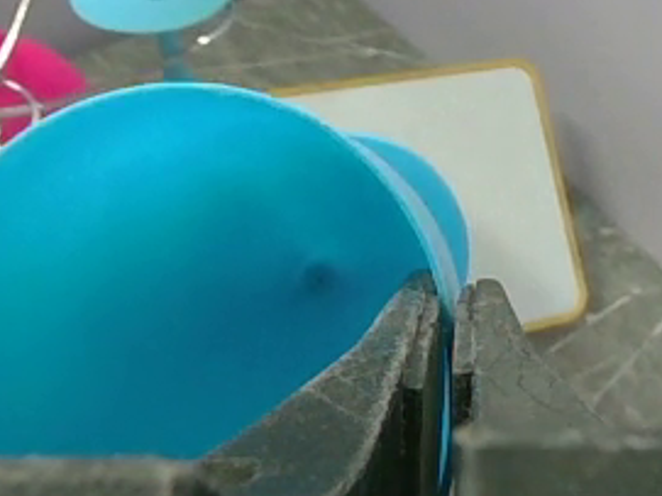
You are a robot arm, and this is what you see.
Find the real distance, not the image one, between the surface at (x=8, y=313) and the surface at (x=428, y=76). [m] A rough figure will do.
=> About 0.60 m.
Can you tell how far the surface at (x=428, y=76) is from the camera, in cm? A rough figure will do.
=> About 73 cm.
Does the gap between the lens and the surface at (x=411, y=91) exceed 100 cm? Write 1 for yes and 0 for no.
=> 0
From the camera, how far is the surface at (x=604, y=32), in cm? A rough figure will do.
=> About 73 cm.
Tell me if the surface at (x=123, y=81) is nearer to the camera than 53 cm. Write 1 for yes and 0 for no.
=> 0
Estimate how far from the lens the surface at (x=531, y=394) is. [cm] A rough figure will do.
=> About 9 cm.
